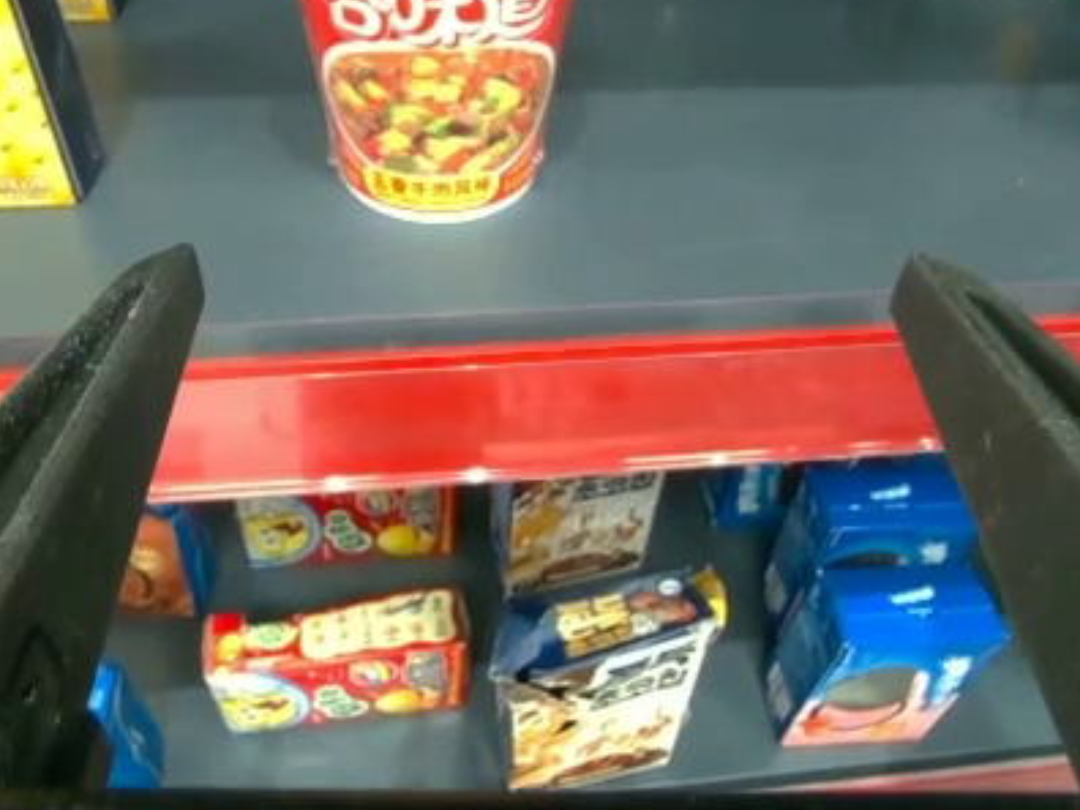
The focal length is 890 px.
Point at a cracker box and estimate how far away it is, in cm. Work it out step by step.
Pixel: (364, 658)
Opposite edges: (205, 677), (468, 645)
Span in the image = √((468 - 205)² + (677 - 645)²) = 265 px
Physical span ≈ 14.7 cm
Distance = focal length × physical span / span in the image = 890 × 14.7 / 265 = 49.4 cm
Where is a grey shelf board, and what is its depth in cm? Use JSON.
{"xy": [437, 751], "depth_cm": 53.9}
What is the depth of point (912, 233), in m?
0.273
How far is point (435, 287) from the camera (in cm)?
25.0
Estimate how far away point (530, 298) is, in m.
0.247
